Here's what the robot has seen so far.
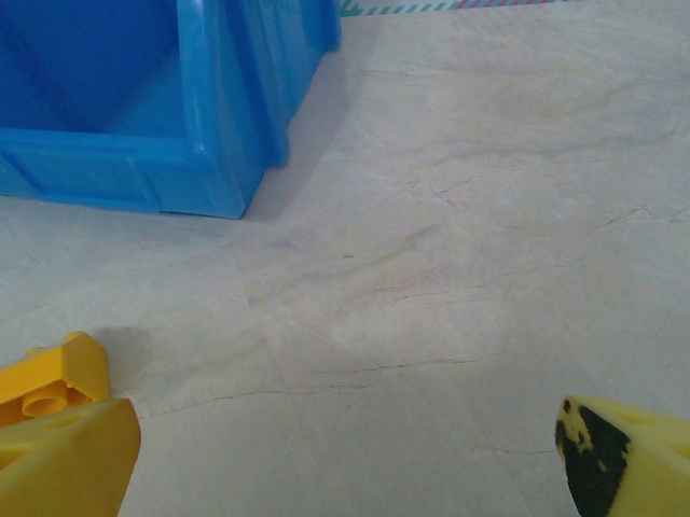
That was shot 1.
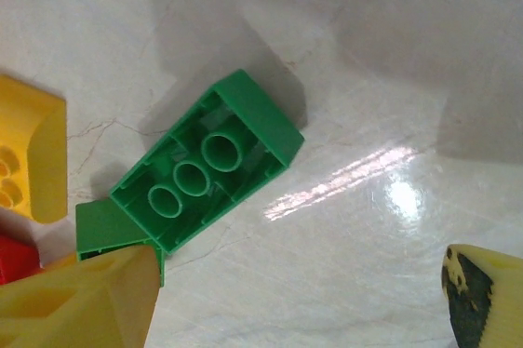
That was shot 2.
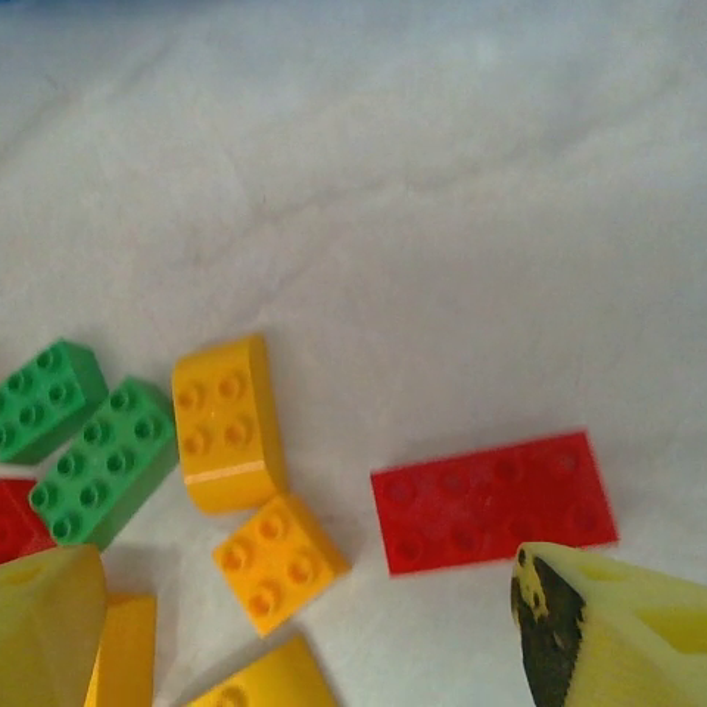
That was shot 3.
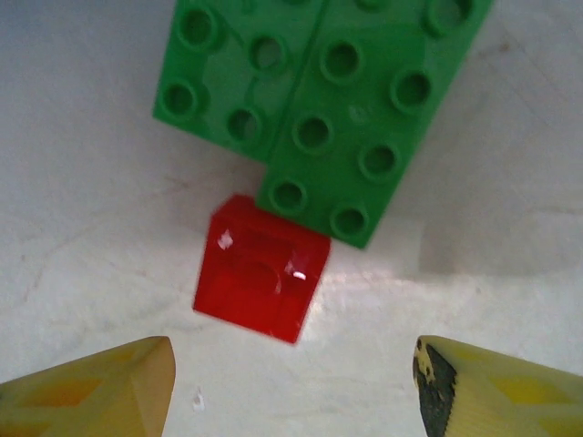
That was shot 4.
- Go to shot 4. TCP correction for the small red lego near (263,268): Left by 0.01 m, up by 0.02 m.
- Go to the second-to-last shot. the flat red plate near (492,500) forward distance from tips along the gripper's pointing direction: 0.06 m.
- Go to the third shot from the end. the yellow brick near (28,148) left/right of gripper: Left.
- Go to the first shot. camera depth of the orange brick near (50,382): 0.14 m.
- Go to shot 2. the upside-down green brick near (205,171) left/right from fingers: Left by 0.03 m.
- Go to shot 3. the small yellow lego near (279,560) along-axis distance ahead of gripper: 0.07 m.
